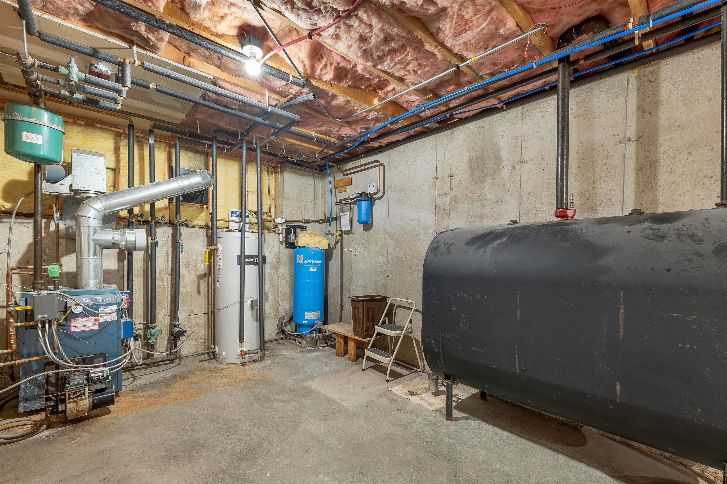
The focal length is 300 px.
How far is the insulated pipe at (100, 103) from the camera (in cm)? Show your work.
Endpoints: (79, 95), (120, 106)
Real size ≈ 28.0 cm
Apparent size = √((120 − 79)² + (106 − 95)²) = 42 px
Depth = focal length × real size / apparent size = 300 × 28.0 / 42 = 200.0 cm
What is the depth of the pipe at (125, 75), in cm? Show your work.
Endpoints: (127, 57), (128, 88)
Real size ≈ 18.7 cm
Apparent size = √((128 − 127)² + (88 − 57)²) = 31 px
Depth = focal length × real size / apparent size = 300 × 18.7 / 31 = 181.0 cm
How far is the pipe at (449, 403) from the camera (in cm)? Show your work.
Endpoints: (448, 379), (450, 421)
Real size ≈ 28.3 cm
Apparent size = √((450 − 448)² + (421 − 379)²) = 42 px
Depth = focal length × real size / apparent size = 300 × 28.3 / 42 = 202.1 cm
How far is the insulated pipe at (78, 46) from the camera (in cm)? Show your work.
Endpoints: (38, 35), (118, 61)
Real size ≈ 51.1 cm
Apparent size = √((118 − 38)² + (61 − 35)²) = 84 px
Depth = focal length × real size / apparent size = 300 × 51.1 / 84 = 182.5 cm
